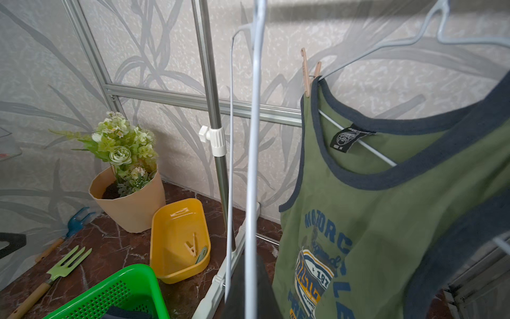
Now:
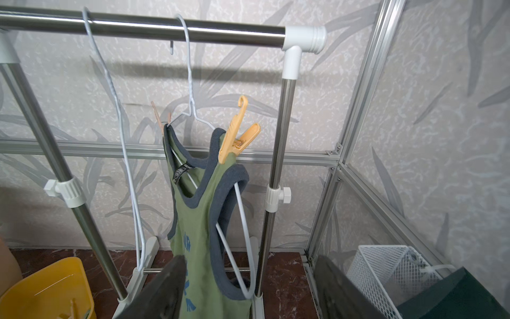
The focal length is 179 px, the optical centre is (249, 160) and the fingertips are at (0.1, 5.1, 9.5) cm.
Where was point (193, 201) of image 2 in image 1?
[375, 180]
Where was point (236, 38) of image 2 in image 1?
out of view
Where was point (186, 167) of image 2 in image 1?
[357, 132]
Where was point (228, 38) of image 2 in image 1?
out of view
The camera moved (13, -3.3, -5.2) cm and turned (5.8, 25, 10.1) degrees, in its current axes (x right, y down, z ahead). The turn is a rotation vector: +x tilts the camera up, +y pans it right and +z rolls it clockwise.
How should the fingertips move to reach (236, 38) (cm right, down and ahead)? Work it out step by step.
Same point in image 1: out of view, so can't triangulate
Depth by eye ≈ 21.1 cm
Right of the camera ≈ -1.5 cm
Down from the camera ≈ -13.4 cm
Offset = (right, down, depth) − fingertips = (-1.5, -13.4, 21.1) − (0.1, 5.1, 9.5) = (-1.6, -18.5, 11.6) cm
Is that point where the fingertips would close? no
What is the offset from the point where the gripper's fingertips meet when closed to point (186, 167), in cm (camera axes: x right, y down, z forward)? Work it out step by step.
Same point in image 1: (357, 132)
Lens distortion: small
Corrected for the turn = (357, 132) rotated by (-5.8, -25, -10.1) degrees = (264, 144)
Parallax in x = 264 − 186 = 78 px
Pixels from centre = 264 − 249 = 15 px
Depth = (focal length × move right − pixels from centre × move ahead) ÷ parallax = (179 × 13 − 15 × (-5.2)) ÷ 78 = (2327 − (-78)) ÷ 78 = 2405 ÷ 78 = 30.8 cm
Right of the camera = (x − centre x) × depth ÷ focal length = (186 − 249) × 30.8 ÷ 179 = -10.8 cm
Down from the camera = (y − centre y) × depth ÷ focal length = (167 − 160) × 30.8 ÷ 179 = 1.2 cm
Offset = (right, down, depth) − fingertips = (-10.8, 1.2, 30.8) − (0.1, 5.1, 9.5) = (-10.9, -3.9, 21.3) cm
Is that point where the fingertips would close? no
